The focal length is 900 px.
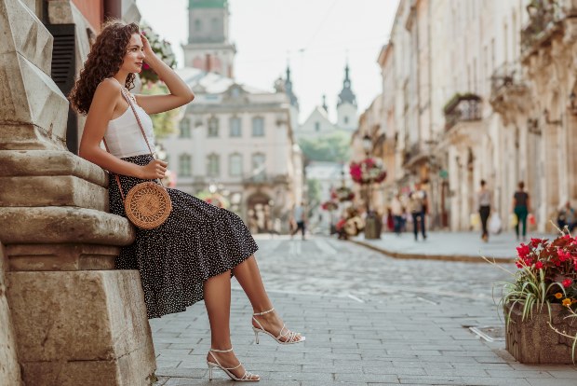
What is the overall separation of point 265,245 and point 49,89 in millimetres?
27005

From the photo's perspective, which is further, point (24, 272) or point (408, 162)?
point (408, 162)

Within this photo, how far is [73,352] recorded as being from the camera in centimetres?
351

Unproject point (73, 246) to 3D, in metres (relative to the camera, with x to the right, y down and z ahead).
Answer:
(-0.84, 0.21, 3.55)

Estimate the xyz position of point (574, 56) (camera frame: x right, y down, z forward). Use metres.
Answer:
(7.42, -3.54, 23.45)

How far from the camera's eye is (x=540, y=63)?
26.3 meters

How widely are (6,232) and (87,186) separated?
404 millimetres

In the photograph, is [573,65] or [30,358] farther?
[573,65]

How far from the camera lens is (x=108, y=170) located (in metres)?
4.22

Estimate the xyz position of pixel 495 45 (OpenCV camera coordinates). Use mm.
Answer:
(7846, -5589, 34250)

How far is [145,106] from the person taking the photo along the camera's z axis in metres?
4.79

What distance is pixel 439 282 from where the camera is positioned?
11398 millimetres

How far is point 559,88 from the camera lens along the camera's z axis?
25594 mm

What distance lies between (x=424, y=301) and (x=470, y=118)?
29435 millimetres

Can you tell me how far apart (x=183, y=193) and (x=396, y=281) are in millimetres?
7739

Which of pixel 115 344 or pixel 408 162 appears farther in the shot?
pixel 408 162

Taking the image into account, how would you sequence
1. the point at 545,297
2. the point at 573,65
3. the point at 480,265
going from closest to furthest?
the point at 545,297, the point at 480,265, the point at 573,65

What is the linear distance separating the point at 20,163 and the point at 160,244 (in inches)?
34.8

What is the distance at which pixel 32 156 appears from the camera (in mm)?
3549

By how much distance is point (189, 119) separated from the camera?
79250mm

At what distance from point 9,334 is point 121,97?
1338 millimetres

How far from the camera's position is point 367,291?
1014 centimetres

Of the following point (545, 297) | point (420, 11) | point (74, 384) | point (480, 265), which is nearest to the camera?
point (74, 384)
